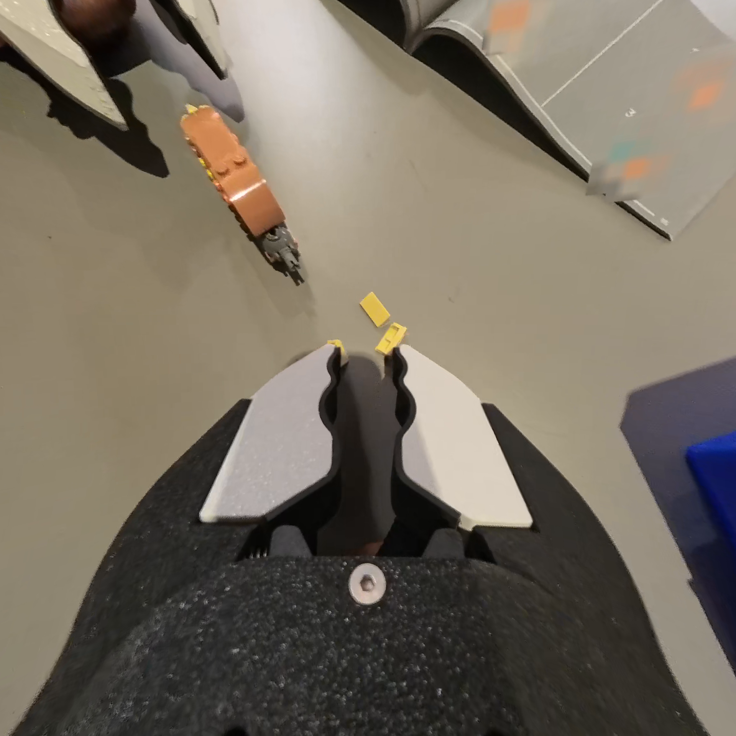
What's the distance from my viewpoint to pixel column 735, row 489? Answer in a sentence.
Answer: The range from the camera to pixel column 735, row 489 is 10.5 cm.
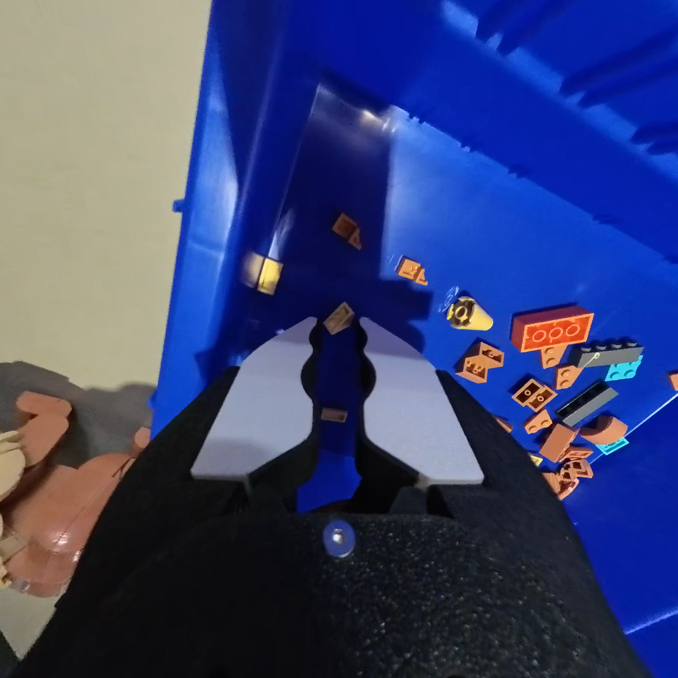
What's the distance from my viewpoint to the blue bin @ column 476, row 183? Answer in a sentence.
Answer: The range from the camera to the blue bin @ column 476, row 183 is 11.7 cm.
